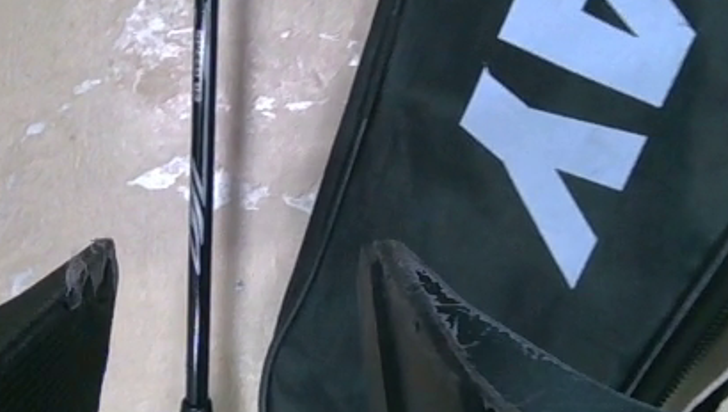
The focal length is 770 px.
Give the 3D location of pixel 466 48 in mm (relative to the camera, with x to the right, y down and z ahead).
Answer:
(27, -43, 208)

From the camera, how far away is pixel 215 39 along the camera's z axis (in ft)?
0.708

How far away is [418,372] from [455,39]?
118 mm

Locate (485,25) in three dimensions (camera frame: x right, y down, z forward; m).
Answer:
(0.033, -0.049, 0.208)

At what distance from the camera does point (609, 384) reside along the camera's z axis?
0.218 metres

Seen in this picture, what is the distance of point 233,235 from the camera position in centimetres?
23.2

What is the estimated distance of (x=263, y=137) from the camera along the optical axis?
8.85 inches

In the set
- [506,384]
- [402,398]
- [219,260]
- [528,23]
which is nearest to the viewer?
[506,384]

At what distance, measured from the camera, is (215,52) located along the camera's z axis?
0.217 m

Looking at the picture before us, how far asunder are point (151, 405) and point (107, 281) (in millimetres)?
124

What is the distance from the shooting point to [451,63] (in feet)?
0.685

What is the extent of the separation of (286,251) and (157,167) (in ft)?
0.155

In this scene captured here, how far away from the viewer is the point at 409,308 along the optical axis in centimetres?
12.2

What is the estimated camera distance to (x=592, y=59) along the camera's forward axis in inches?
8.24

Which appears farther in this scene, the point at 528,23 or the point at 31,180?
the point at 31,180

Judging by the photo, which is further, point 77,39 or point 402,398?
point 77,39

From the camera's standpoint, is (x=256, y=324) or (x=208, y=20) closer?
(x=208, y=20)

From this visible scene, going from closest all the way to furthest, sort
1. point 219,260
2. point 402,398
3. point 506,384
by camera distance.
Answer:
point 506,384
point 402,398
point 219,260

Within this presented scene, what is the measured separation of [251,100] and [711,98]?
12.6 cm

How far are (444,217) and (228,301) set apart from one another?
0.072 m

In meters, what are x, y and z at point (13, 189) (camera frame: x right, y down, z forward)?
(-0.112, -0.005, 0.235)

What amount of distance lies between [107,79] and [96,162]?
0.026m

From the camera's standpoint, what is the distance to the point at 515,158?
21.3cm
